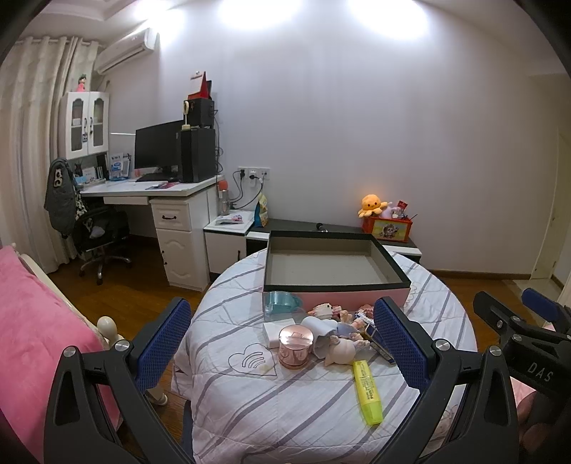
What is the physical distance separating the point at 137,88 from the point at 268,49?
1.31 metres

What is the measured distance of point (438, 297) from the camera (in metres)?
0.39

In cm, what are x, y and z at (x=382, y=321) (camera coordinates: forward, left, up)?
(9.6, -5.1, -4.4)

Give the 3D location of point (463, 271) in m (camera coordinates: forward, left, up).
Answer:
(1.584, -1.803, -0.356)

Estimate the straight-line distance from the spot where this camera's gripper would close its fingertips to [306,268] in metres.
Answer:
0.38

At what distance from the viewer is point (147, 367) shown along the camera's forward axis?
0.199 feet

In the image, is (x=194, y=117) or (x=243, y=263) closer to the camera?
(x=243, y=263)

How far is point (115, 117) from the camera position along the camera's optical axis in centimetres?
157.1

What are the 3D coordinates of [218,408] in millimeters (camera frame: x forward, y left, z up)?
(208, 80, -222)

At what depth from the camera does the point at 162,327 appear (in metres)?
0.08

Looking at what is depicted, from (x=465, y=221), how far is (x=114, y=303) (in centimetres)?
290.9

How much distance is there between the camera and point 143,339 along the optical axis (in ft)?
0.23

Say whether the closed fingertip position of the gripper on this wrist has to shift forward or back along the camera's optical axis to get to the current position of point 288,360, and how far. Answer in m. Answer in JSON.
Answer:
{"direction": "forward", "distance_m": 0.129}

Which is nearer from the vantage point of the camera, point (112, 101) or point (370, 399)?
point (370, 399)

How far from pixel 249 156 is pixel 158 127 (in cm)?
80.6

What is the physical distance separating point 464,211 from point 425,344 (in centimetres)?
204.9

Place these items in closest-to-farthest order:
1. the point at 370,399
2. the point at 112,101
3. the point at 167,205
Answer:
the point at 370,399 → the point at 167,205 → the point at 112,101

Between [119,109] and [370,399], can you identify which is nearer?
[370,399]

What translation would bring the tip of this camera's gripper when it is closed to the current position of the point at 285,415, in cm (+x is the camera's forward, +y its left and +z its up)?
(6.4, -0.6, -17.9)

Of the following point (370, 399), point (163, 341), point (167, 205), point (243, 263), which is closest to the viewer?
point (163, 341)

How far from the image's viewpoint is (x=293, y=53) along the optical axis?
1.21 m

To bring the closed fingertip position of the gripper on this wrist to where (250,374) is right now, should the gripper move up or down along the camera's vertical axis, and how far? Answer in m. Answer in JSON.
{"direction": "down", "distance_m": 0.152}

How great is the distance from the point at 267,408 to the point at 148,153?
6.240 ft

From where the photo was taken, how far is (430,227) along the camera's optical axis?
1.52m

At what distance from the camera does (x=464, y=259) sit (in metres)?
1.55

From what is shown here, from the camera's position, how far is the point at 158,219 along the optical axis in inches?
49.60

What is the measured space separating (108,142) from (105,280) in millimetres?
1487
